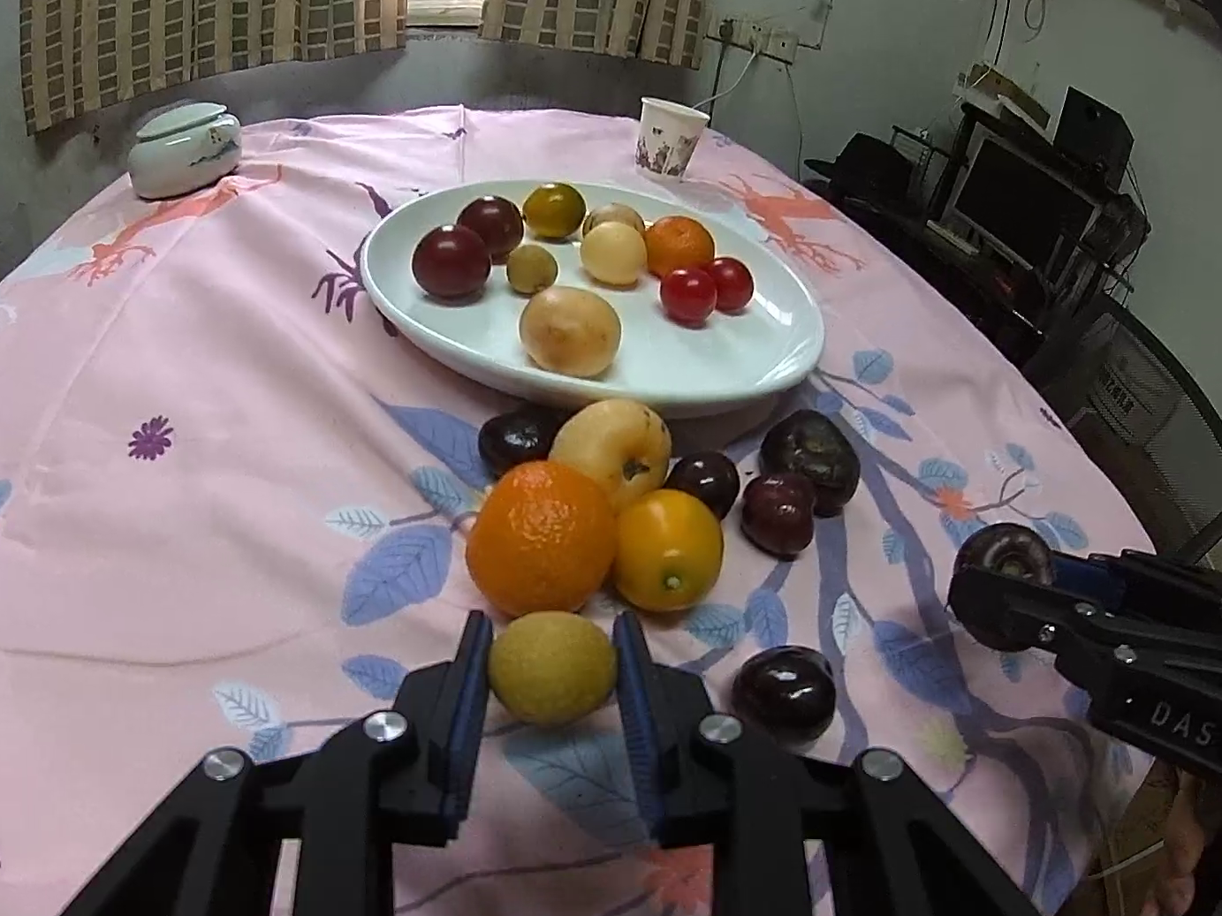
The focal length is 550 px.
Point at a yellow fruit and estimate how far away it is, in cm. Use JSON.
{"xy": [668, 551], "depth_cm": 15.2}
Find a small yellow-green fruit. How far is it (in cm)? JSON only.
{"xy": [553, 669], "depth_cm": 10.4}
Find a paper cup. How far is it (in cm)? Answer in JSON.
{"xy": [671, 139], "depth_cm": 45.3}
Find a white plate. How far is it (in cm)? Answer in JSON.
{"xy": [728, 359], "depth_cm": 27.0}
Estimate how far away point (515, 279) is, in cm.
27.6
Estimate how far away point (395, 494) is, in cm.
19.4
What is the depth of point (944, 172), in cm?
107.2
